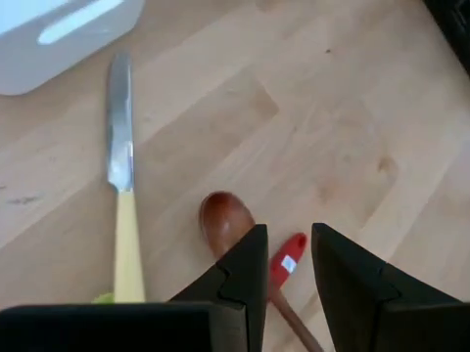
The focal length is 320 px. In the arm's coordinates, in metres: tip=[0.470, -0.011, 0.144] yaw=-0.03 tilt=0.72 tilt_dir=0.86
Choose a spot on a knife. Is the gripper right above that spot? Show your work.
Knife: pixel (128, 265)
Going straight down, the gripper lands at: (178, 237)
Error right in the image ≈ -0.036 m
Error up in the image ≈ -0.017 m
Image right, in the arm's axes = (cos(yaw), sin(yaw)) = (cos(-0.03), sin(-0.03)) = (1.000, -0.030)
Image up, in the arm's axes = (-sin(yaw), cos(yaw)) = (0.030, 1.000)
Move = error right · image right + error up · image up = -0.036 · (1.000, -0.030) + (-0.017) · (0.030, 1.000) = (-0.037, -0.016) m
Goal = tip + move = (0.470, -0.011) + (-0.037, -0.016) = (0.433, -0.027) m
Distance to move = √((-0.037)² + (-0.016)²) = 0.040 m
Lined up (within 0.02 m)? 0.040 ≥ 0.02, so no
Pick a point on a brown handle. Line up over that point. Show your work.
Brown handle: pixel (276, 296)
Going straight down, the gripper lands at: (178, 237)
Error right in the image ≈ 0.070 m
Error up in the image ≈ -0.043 m
Image right, in the arm's axes = (cos(yaw), sin(yaw)) = (cos(-0.03), sin(-0.03)) = (1.000, -0.030)
Image up, in the arm's axes = (-sin(yaw), cos(yaw)) = (0.030, 1.000)
Move = error right · image right + error up · image up = 0.070 · (1.000, -0.030) + (-0.043) · (0.030, 1.000) = (0.069, -0.045) m
Goal = tip + move = (0.470, -0.011) + (0.069, -0.045) = (0.539, -0.056) m
Distance to move = √(0.069² + (-0.045)²) = 0.082 m
Lined up before moving (within 0.02 m)? 0.082 ≥ 0.02, so no
